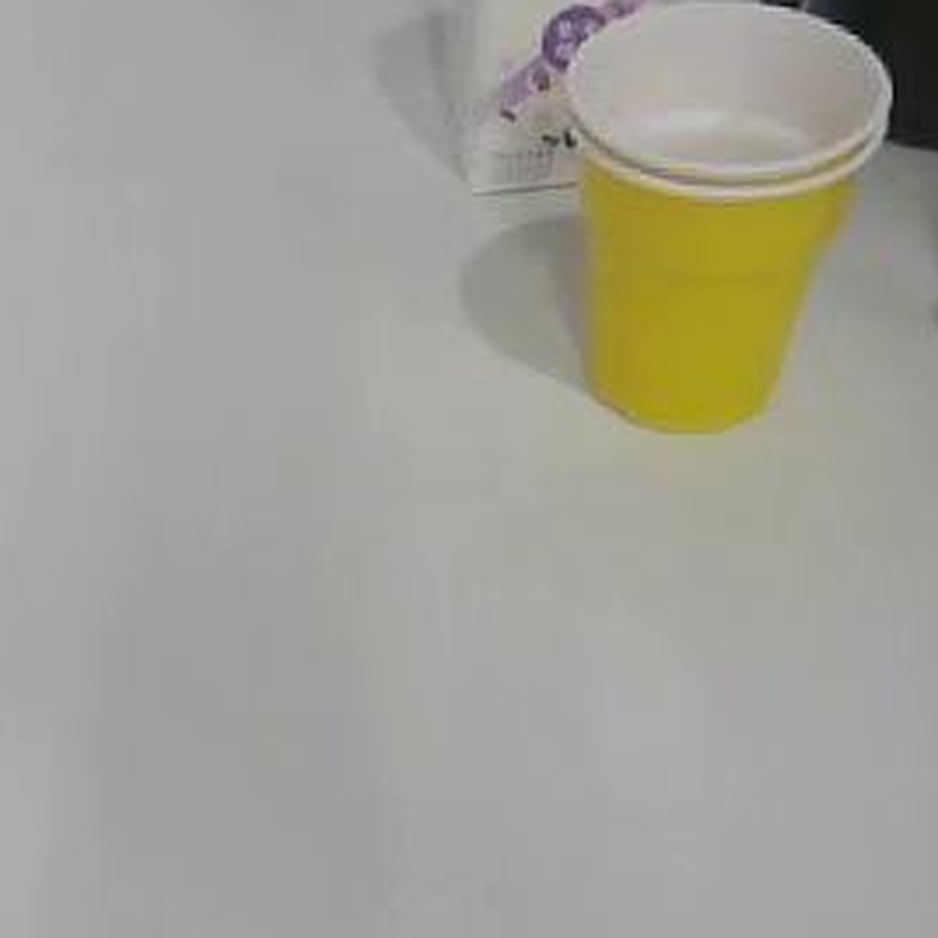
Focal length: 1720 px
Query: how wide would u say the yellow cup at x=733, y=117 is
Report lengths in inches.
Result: 2.2 inches.
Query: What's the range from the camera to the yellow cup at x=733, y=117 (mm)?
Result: 422 millimeters.
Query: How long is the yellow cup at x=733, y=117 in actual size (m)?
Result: 0.101 meters.
